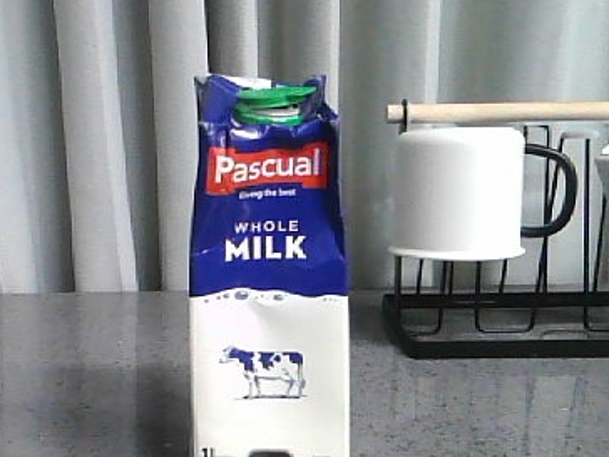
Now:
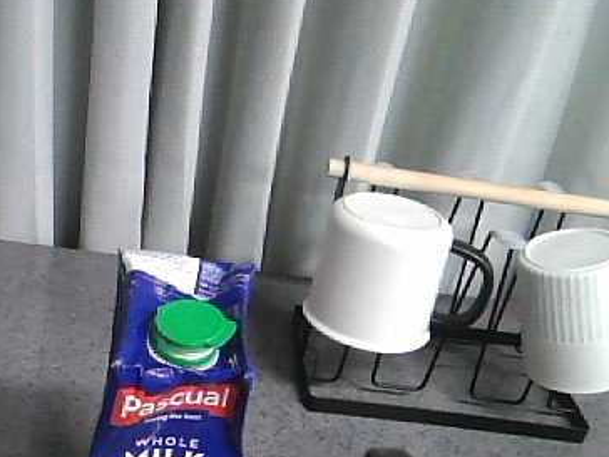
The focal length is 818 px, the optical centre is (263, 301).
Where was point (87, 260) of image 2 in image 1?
[171, 296]
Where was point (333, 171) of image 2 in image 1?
[393, 116]
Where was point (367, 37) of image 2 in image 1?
[402, 33]
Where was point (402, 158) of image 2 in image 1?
hidden
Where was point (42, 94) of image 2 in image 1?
[113, 137]
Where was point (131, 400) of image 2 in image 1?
[223, 161]
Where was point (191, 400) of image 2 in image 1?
[283, 171]
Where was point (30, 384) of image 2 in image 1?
[129, 365]
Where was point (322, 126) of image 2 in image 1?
[376, 131]
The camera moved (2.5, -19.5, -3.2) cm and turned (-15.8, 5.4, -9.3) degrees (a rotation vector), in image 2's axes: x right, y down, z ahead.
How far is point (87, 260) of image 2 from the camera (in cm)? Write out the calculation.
Match in image 1: (171, 296)
Lens distortion: small
Without the rotation = (171, 296) rotated by (15.8, -5.4, 9.3) degrees = (107, 40)
Parallax in y = 40 - 260 = -220 px
Pixels from centre = 40 - 301 = -261 px
Depth = (focal length × move down - pixels from centre × move ahead) / parallax = (818 × (-19.5) - (-261) × (-3.2)) / (-220) = (-15951 - 835.2) / (-220) = -16786.2 / (-220) = 76.3 cm
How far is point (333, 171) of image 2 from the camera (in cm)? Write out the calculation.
Match in image 1: (393, 116)
Lens distortion: small
Without the rotation = (393, 116) rotated by (15.8, -5.4, 9.3) degrees = (374, -118)
Parallax in y = -118 - 171 = -289 px
Pixels from centre = -118 - 301 = -419 px
Depth = (focal length × move down - pixels from centre × move ahead) / parallax = (818 × (-19.5) - (-419) × (-3.2)) / (-289) = (-15951 - 1340.8) / (-289) = -17291.8 / (-289) = 59.8 cm
